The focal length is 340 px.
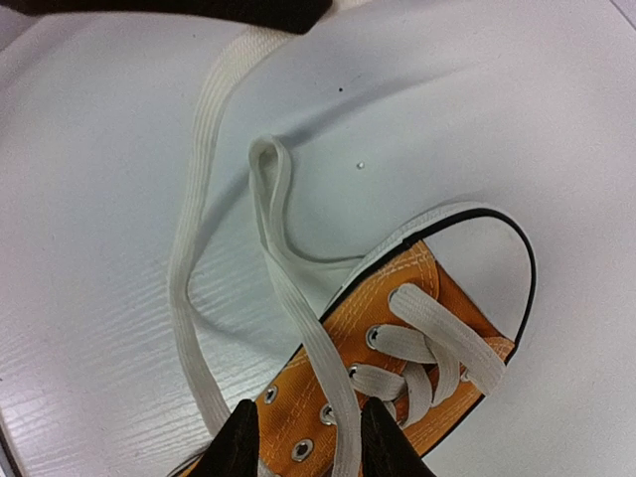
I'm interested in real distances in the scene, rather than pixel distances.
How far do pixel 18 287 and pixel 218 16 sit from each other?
0.239 metres

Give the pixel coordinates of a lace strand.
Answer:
(299,318)

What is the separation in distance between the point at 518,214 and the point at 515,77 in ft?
0.341

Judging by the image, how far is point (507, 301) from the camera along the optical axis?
12.6 cm

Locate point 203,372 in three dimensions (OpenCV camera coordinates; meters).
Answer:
(-0.058, 0.071, 0.169)

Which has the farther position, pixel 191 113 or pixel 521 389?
pixel 191 113

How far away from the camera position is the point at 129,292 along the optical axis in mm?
180

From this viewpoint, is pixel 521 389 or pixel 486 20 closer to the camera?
pixel 521 389

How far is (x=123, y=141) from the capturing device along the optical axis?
20.0cm

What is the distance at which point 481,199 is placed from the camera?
0.584 feet

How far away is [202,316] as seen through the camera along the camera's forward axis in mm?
175

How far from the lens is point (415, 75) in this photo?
0.196 meters

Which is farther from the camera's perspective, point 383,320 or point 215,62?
point 215,62

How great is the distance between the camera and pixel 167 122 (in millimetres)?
200

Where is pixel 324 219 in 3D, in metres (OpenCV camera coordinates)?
(0.007, -0.011, 0.181)

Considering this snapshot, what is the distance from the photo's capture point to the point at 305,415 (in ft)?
0.386

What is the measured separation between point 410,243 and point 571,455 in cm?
18.3

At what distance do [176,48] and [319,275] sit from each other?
0.195 m
